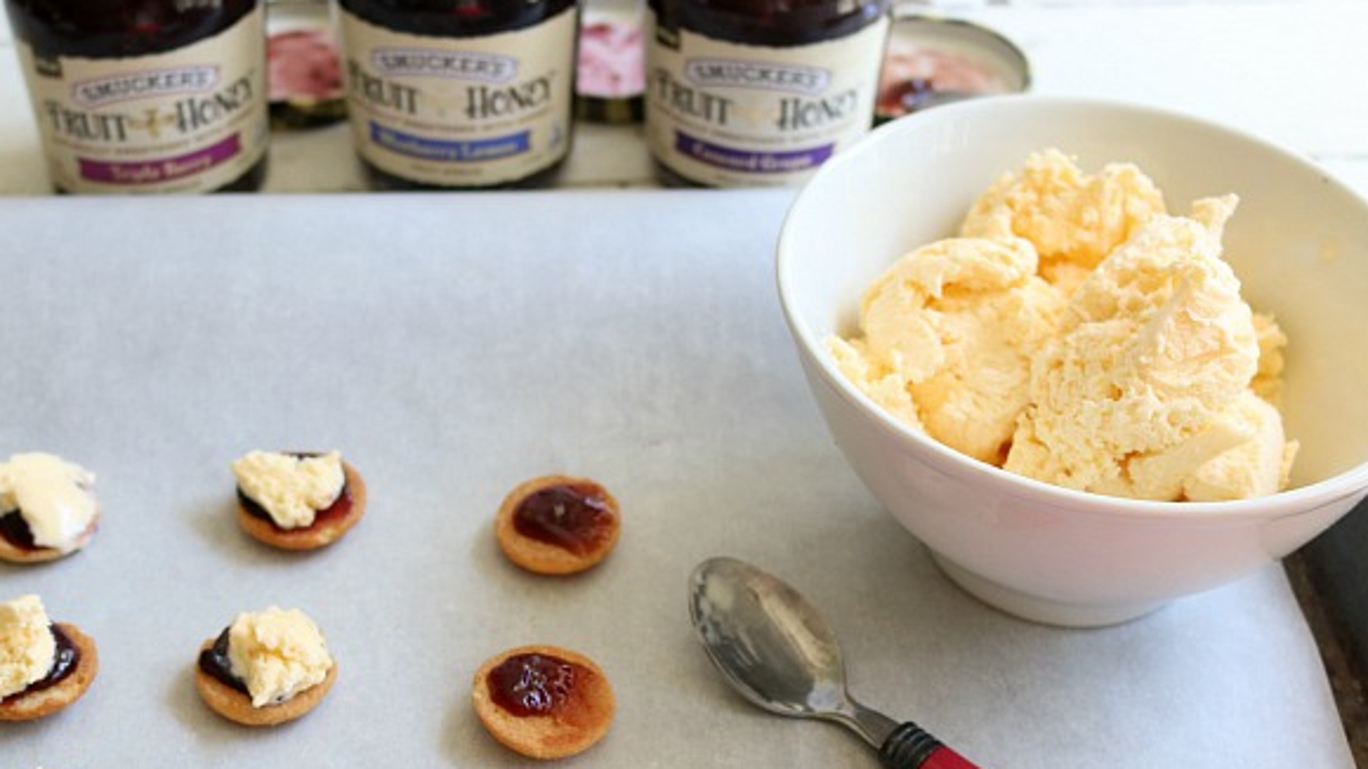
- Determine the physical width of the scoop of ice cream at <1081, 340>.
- Probably around 10.0 cm.
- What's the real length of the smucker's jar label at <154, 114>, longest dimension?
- It comes to about 6.7 cm.
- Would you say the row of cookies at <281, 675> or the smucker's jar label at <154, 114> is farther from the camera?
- The smucker's jar label.
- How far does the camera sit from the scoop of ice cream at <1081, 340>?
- It's 57.1 cm away.
